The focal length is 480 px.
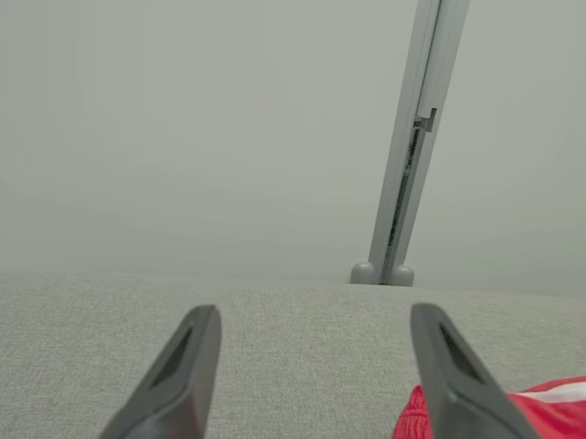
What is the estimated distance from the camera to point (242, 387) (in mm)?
297

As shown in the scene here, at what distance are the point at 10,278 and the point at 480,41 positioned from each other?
66.6 centimetres

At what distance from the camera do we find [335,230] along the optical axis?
2.613 feet

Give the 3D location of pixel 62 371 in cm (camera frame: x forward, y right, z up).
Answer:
(30.4, -14.9, -9.7)

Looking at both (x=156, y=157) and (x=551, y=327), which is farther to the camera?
(x=156, y=157)

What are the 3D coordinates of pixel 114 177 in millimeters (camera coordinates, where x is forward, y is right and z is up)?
(747, -267, 62)

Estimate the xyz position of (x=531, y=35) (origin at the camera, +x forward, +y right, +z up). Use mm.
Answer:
(706, 348, 269)

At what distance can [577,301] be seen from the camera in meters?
0.490

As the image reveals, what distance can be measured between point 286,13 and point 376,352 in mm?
510

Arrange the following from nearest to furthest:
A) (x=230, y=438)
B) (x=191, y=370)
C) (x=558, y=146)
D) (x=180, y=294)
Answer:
(x=191, y=370) → (x=230, y=438) → (x=180, y=294) → (x=558, y=146)

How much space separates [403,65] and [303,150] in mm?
190

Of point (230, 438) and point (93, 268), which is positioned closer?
point (230, 438)

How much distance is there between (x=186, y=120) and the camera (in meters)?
0.725

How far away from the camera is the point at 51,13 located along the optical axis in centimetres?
66.9

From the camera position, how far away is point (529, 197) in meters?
0.795

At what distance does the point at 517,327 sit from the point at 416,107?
424 millimetres

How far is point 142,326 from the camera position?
1.181 feet

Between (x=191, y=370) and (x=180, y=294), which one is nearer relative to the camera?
(x=191, y=370)

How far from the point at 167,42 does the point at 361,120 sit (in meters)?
0.291

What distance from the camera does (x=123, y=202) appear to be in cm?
76.1

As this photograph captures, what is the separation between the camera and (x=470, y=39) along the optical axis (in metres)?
0.706

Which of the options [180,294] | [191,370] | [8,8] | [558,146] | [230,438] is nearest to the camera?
[191,370]

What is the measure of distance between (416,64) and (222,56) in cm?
27.7
